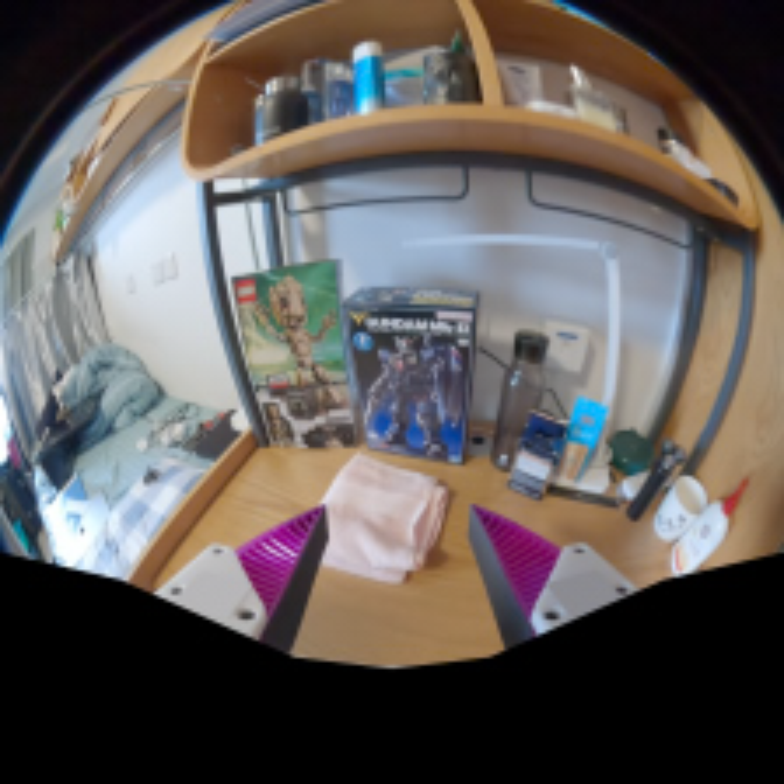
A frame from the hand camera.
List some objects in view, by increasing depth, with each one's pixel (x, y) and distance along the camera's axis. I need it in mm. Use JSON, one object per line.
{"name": "pink folded cloth", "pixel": [383, 519], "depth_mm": 428}
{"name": "dark transparent water bottle", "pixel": [523, 386], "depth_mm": 444}
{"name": "Gundam model kit box", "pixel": [411, 348], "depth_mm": 445}
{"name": "white desk lamp", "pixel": [593, 481], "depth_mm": 454}
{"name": "Gundam model kit box", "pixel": [288, 316], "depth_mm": 493}

